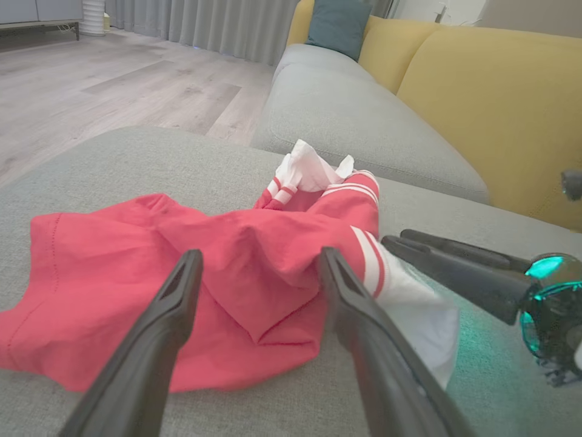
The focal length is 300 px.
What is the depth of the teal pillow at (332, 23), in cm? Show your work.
True size ~ 42.7 cm
Edges: (311, 18), (363, 32)
Apparent size = sqrt((363 - 311)**2 + (32 - 18)**2) = 54 px
Depth = focal length * true size / apparent size = 300 * 42.7 / 54 = 237.2 cm
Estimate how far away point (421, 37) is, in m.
1.381
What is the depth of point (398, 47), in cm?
157.9
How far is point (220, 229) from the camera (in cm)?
17.4
